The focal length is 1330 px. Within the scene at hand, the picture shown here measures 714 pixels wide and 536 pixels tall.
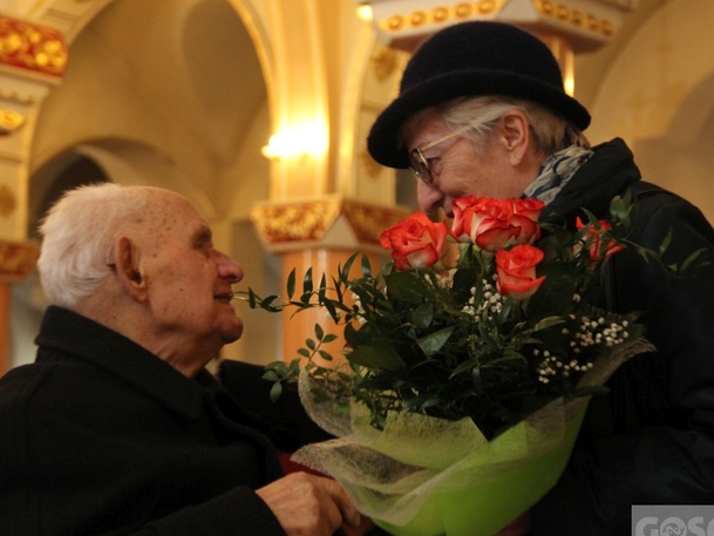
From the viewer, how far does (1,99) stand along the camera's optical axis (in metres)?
8.49

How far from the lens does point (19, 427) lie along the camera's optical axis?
2509 mm

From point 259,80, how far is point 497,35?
13.4 metres

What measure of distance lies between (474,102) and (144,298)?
0.86m

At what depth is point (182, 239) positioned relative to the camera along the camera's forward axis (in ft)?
9.62

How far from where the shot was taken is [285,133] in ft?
37.3

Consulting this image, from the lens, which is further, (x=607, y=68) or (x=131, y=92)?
(x=131, y=92)

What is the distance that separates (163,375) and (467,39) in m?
0.94

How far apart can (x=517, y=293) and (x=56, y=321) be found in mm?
1223

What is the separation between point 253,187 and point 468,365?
14.3 metres

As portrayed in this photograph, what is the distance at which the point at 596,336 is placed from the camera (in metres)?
2.04

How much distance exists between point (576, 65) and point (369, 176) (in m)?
2.27

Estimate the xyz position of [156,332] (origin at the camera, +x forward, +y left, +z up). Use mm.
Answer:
(2851, 432, -139)

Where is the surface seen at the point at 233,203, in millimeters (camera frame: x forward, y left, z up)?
(16288, 1514, 793)

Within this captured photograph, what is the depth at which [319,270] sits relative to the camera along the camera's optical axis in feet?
36.6

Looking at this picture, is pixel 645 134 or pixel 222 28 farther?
pixel 222 28

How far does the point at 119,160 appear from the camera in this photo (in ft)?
53.7

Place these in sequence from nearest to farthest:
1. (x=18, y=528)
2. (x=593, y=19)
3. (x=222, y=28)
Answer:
(x=18, y=528) < (x=593, y=19) < (x=222, y=28)

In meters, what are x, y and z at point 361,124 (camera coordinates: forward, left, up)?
(11.11, -0.04, 1.20)

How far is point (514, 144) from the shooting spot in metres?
2.47

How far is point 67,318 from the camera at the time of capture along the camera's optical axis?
9.20 feet

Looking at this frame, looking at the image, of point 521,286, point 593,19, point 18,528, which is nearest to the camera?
point 521,286

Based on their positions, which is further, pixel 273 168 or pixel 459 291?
pixel 273 168
